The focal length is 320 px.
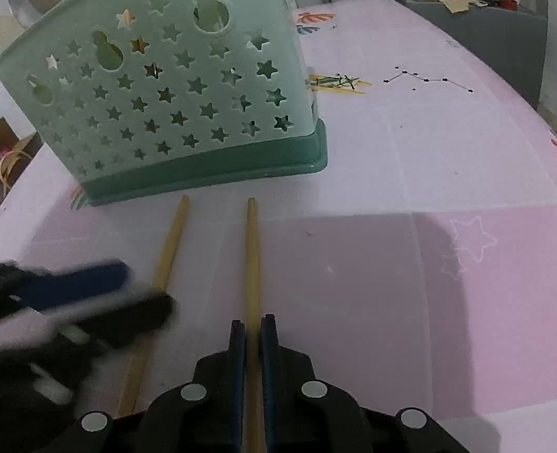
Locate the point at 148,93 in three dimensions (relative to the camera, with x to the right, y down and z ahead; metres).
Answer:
(-0.068, -0.073, 0.153)

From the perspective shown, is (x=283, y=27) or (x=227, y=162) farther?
(x=227, y=162)

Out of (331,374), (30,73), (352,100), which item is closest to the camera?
(331,374)

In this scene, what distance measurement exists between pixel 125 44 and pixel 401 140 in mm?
167

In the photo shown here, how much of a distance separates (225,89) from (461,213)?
134 millimetres

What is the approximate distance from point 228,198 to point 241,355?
11.2 centimetres

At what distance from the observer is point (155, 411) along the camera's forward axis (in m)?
0.062

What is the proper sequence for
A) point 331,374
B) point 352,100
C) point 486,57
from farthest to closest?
point 486,57, point 352,100, point 331,374

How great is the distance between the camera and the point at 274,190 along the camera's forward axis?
0.183 meters

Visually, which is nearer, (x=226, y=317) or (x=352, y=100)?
(x=226, y=317)

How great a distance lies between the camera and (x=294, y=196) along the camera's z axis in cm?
17.7

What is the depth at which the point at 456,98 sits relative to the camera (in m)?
0.207

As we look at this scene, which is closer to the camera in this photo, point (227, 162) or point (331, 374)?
point (331, 374)

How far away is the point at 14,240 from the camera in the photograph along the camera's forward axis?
0.774ft

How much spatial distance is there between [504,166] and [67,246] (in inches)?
11.82

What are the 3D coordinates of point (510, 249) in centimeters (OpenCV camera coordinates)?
(11.1, 0.8, 12.4)

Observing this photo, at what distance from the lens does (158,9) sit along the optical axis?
115 mm

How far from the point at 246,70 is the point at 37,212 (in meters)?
0.253

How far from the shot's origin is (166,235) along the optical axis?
182mm

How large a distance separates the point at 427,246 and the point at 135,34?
17.1 centimetres

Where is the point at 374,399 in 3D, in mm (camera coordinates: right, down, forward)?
(36, 62, 101)

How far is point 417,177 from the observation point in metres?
0.165

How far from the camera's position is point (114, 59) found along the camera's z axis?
135mm
